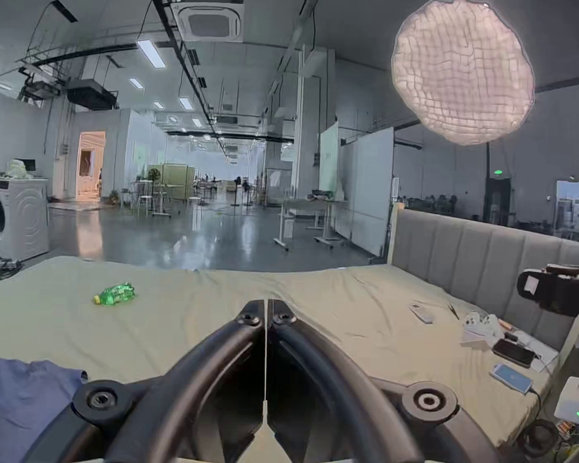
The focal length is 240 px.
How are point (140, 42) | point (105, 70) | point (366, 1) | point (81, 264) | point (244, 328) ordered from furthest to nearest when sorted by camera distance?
point (105, 70), point (366, 1), point (140, 42), point (81, 264), point (244, 328)

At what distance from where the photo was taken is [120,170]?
5504mm

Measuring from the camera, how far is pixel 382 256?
3.11m

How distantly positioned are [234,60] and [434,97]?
23.238ft

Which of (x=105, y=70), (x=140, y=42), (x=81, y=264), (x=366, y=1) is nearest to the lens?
(x=81, y=264)

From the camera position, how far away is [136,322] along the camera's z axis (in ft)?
2.01

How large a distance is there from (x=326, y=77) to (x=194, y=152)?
4.57m

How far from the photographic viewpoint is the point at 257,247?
349.9 cm

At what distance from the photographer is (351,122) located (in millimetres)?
7168

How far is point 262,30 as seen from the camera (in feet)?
15.27

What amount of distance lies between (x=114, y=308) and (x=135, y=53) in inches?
288.74

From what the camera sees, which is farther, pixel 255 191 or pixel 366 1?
pixel 255 191

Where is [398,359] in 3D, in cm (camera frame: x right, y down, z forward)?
(31.6, 37.2, 58.5)

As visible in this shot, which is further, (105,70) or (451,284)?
(105,70)

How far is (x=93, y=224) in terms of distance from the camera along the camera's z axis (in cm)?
349.5

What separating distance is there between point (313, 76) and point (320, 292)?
261.91 inches

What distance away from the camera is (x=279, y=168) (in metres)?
7.21

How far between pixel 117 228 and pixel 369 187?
431.6 centimetres

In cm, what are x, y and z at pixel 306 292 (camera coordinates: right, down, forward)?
(7.6, 26.6, 101.9)

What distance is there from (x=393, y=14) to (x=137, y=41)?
5497 millimetres

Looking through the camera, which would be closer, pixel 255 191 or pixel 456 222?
pixel 456 222

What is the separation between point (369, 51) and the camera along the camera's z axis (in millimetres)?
5314

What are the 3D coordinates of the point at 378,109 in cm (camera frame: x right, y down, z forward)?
(322.6, -414.3, 725.6)
